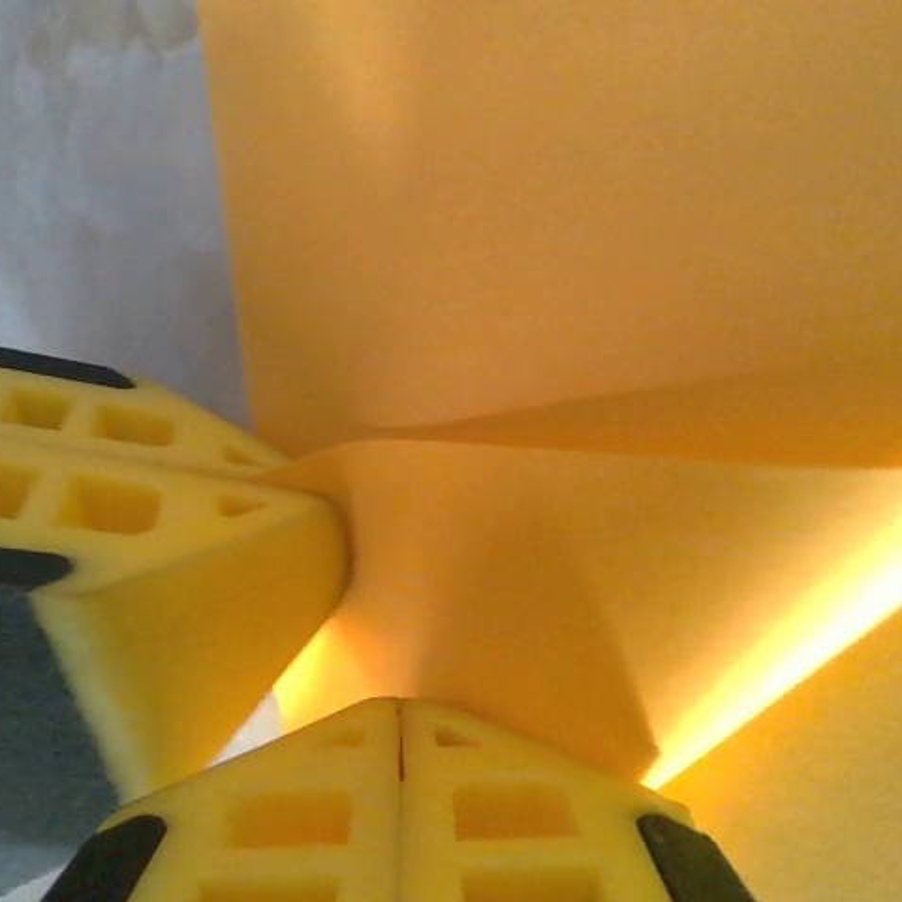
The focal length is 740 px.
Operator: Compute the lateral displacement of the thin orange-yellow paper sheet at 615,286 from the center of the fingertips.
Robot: Right: 21 millimeters
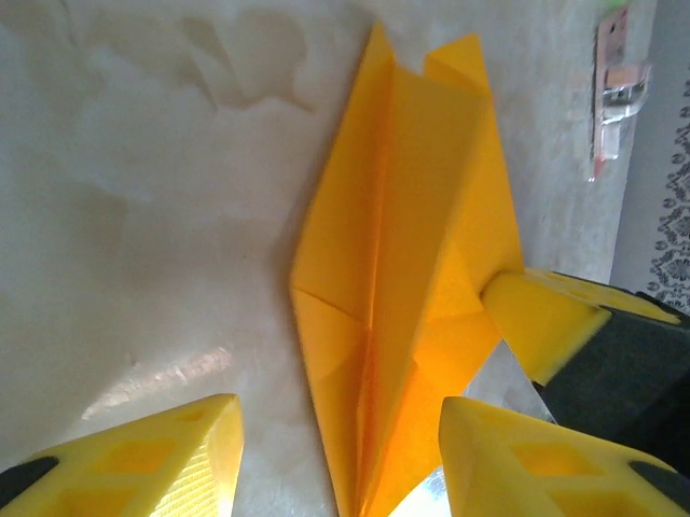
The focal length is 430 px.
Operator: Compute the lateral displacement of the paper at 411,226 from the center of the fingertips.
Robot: Right: 22 millimeters
